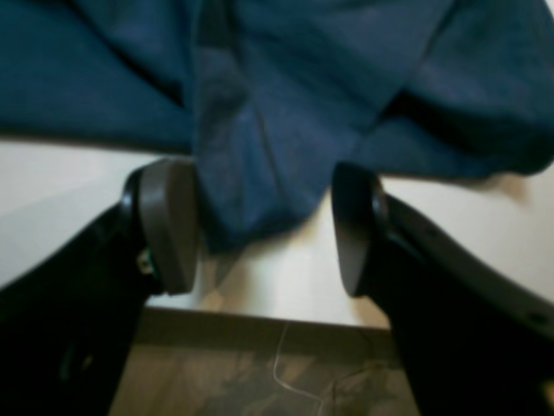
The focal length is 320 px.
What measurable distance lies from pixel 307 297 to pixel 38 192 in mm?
116

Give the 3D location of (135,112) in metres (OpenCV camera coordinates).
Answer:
(-0.050, -0.033, 0.109)

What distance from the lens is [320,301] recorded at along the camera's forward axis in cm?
15.0

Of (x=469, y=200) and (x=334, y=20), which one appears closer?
(x=334, y=20)

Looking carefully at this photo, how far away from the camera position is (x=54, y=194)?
10.9 cm

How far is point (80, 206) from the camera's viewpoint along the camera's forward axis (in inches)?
4.42

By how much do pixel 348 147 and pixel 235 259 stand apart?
64 mm

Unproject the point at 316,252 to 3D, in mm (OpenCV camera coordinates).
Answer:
(18, 20, 143)

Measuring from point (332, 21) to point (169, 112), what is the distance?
0.07 metres

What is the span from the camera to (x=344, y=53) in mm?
120

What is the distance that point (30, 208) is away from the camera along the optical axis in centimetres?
10.8

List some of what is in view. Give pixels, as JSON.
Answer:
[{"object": "patterned floor", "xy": [252, 375]}, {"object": "t-shirt", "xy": [264, 162]}]

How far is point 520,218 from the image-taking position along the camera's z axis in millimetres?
176

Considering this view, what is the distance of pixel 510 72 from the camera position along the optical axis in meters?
0.13

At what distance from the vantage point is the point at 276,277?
141 mm

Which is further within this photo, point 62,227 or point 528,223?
point 528,223

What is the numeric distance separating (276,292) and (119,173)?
82 millimetres
